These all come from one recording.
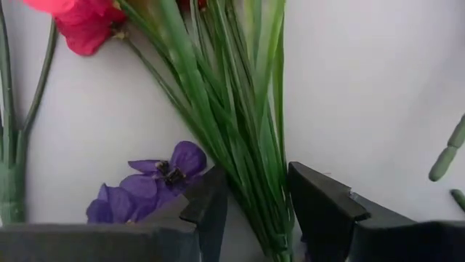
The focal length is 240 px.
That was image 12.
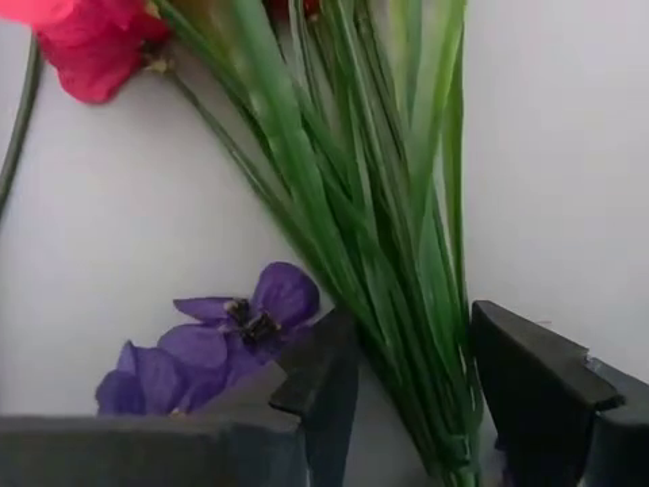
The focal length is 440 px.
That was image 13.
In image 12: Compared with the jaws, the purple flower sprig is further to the left in the image.
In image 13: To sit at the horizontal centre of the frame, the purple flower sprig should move right.
